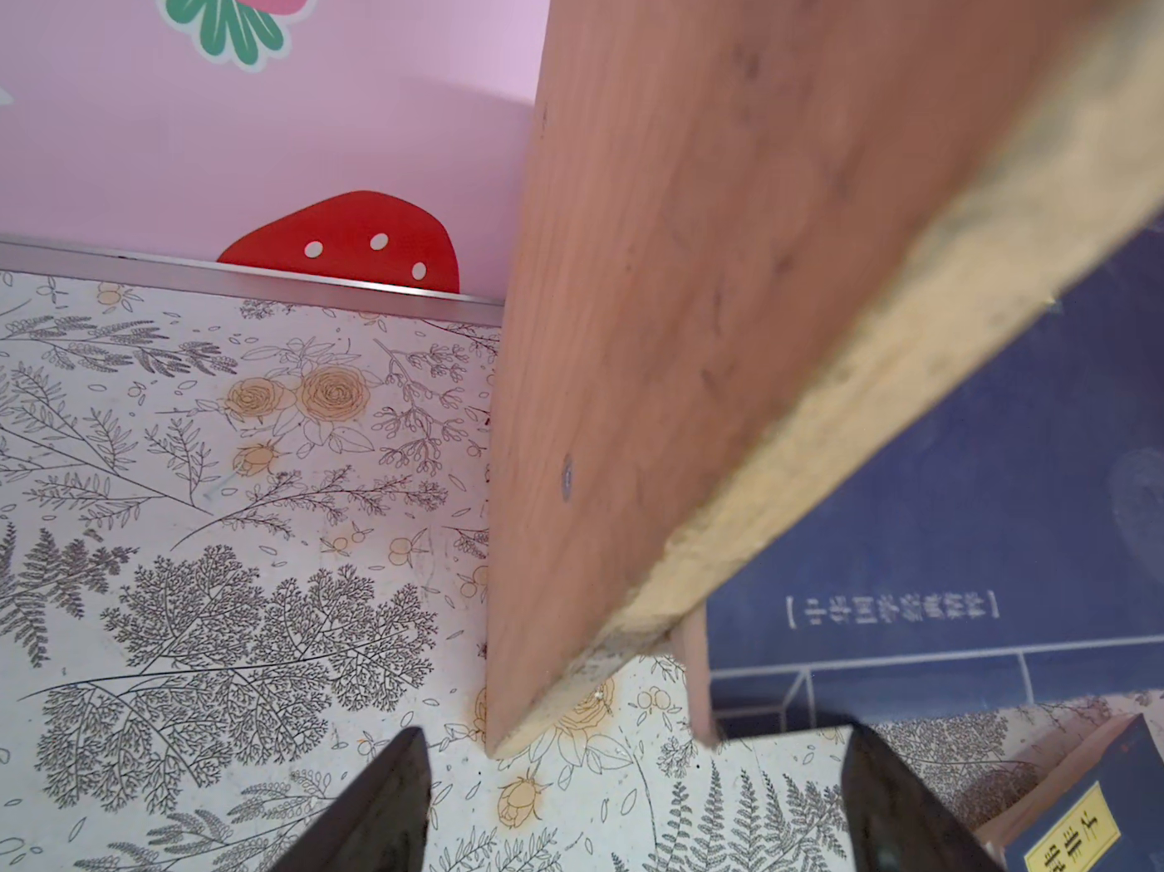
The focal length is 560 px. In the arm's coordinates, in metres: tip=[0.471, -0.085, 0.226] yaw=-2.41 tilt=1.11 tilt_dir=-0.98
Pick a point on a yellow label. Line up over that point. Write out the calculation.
Yellow label: pixel (1070, 849)
Going straight down, the gripper lands at: (509, 831)
Offset right in the image ≈ 0.330 m
Offset up in the image ≈ -0.008 m
Image right, in the arm's axes = (cos(yaw), sin(yaw)) = (cos(-2.41), sin(-2.41)) = (-0.744, -0.668)
Image up, in the arm's axes = (-sin(yaw), cos(yaw)) = (0.668, -0.744)
Move = offset right × image right + offset up × image up = 0.330 × (-0.744, -0.668) + (-0.008) × (0.668, -0.744) = (-0.251, -0.214) m
Target = tip + move = (0.471, -0.085) + (-0.251, -0.214) = (0.220, -0.299) m
Distance to move = √((-0.251)² + (-0.214)²) = 0.330 m
Already lined up (within 0.02 m)? 0.330 ≥ 0.02, so no
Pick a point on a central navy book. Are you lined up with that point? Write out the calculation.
Central navy book: pixel (1070, 545)
Going straight down, the gripper lands at: (509, 831)
Offset right in the image ≈ 0.092 m
Offset up in the image ≈ 0.038 m
Image right, in the arm's axes = (cos(yaw), sin(yaw)) = (cos(-2.41), sin(-2.41)) = (-0.744, -0.668)
Image up, in the arm's axes = (-sin(yaw), cos(yaw)) = (0.668, -0.744)
Move = offset right × image right + offset up × image up = 0.092 × (-0.744, -0.668) + 0.038 × (0.668, -0.744) = (-0.043, -0.090) m
Target = tip + move = (0.471, -0.085) + (-0.043, -0.090) = (0.428, -0.175) m
Distance to move = √((-0.043)² + (-0.090)²) = 0.100 m
Lined up (within 0.02 m)? 0.100 ≥ 0.02, so no
